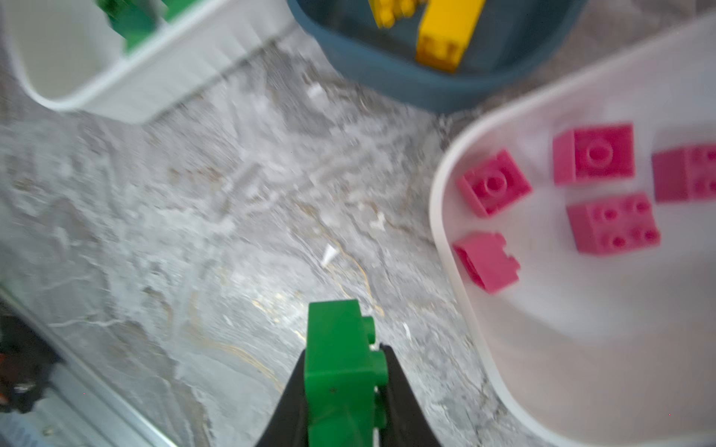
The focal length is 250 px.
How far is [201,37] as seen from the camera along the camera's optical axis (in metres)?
0.178

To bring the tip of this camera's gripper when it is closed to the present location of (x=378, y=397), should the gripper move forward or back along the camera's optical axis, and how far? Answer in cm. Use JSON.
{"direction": "back", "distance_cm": 1.7}

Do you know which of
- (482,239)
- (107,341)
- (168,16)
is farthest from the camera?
(107,341)

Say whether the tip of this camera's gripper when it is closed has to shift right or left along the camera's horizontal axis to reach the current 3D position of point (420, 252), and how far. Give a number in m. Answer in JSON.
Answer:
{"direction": "right", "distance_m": 0.062}

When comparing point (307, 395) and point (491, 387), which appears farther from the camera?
point (491, 387)

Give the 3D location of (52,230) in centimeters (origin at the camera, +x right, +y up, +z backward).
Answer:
(-31.6, -1.1, -27.3)

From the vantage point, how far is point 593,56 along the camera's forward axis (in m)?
0.174

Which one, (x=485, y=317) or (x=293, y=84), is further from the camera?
(x=293, y=84)

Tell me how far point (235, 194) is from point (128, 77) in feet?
0.347

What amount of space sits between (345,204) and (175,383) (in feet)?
0.751

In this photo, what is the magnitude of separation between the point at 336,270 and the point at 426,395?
0.371 feet

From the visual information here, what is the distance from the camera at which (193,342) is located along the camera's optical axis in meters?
0.235

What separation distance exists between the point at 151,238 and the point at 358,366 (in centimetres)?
26.1

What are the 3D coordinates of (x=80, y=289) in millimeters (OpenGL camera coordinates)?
(-276, -69, -264)

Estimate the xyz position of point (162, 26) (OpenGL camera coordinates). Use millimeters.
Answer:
(-173, 176, -242)

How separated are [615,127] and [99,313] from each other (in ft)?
1.484

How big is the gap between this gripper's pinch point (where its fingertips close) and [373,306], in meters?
0.112

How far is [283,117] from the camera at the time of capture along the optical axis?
0.219m

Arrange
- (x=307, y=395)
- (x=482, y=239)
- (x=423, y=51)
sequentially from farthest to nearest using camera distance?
1. (x=423, y=51)
2. (x=482, y=239)
3. (x=307, y=395)

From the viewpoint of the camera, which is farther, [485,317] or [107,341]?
[107,341]

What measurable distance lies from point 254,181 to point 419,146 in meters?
0.144

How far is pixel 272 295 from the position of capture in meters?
0.220

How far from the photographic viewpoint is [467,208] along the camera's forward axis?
0.185 meters

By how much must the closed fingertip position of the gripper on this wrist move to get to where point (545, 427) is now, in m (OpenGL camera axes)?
(0.099, -0.043, -0.026)

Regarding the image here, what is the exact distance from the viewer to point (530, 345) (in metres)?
0.175

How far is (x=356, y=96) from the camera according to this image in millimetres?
207

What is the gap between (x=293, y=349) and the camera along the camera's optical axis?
0.705ft
